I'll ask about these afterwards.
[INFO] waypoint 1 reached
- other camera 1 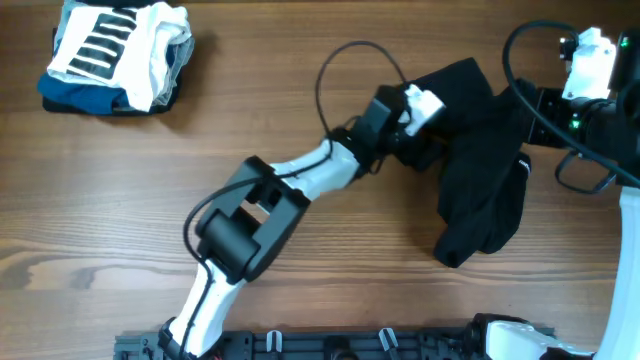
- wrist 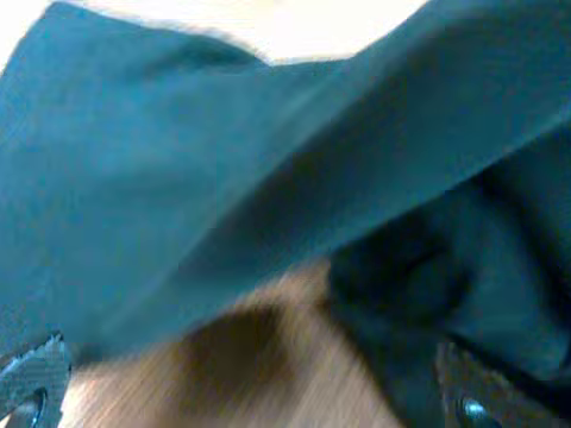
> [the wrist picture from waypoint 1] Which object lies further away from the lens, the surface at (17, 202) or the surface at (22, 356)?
surface at (17, 202)
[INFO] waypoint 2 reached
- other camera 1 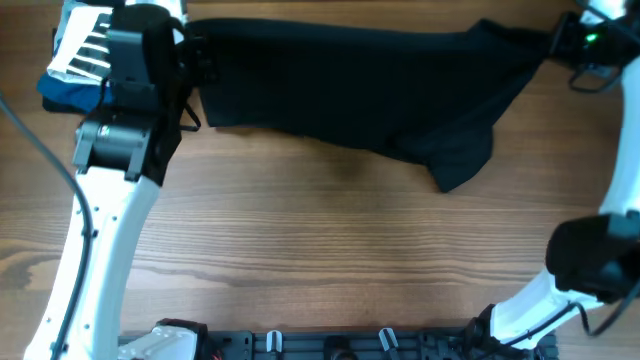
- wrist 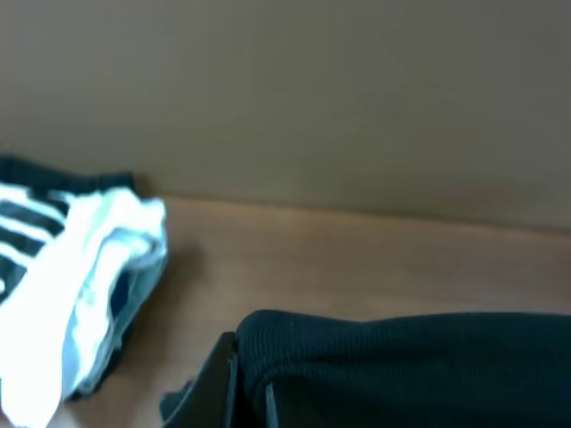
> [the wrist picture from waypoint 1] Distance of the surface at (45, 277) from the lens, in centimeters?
14.8
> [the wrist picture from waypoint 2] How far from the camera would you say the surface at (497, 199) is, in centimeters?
57.0
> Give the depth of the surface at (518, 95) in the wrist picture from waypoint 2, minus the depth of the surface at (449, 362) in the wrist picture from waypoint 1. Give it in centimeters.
32.7
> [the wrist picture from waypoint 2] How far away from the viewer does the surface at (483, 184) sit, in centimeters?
54.2
